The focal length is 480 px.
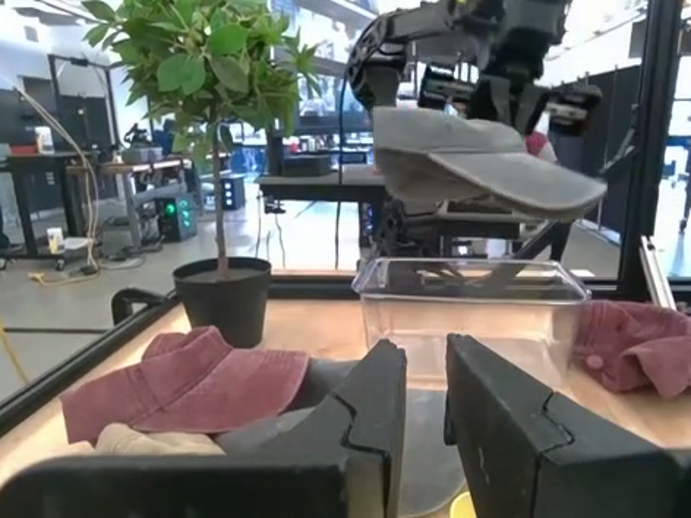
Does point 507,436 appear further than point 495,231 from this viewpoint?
No

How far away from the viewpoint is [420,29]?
632 mm

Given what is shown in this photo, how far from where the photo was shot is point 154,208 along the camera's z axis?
16.327 ft

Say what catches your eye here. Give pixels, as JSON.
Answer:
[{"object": "clear bin", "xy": [467, 313]}]

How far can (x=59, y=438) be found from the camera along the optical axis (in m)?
0.44

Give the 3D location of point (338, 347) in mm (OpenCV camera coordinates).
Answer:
(-7, 114, 608)

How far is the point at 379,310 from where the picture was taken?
49.8 centimetres

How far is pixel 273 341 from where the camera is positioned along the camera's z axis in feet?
2.09

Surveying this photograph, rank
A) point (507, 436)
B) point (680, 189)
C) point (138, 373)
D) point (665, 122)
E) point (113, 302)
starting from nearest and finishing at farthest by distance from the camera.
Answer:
1. point (507, 436)
2. point (138, 373)
3. point (665, 122)
4. point (113, 302)
5. point (680, 189)

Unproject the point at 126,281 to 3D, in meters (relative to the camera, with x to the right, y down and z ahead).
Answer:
(-1.721, 0.181, 3.850)

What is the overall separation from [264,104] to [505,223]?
79.5cm

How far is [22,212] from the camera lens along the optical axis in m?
4.08

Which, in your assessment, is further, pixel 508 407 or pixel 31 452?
pixel 31 452

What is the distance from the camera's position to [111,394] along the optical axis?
39.2 cm

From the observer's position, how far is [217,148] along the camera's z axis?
577 mm

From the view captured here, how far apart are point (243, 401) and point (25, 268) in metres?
4.66

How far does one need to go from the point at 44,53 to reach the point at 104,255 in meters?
1.95
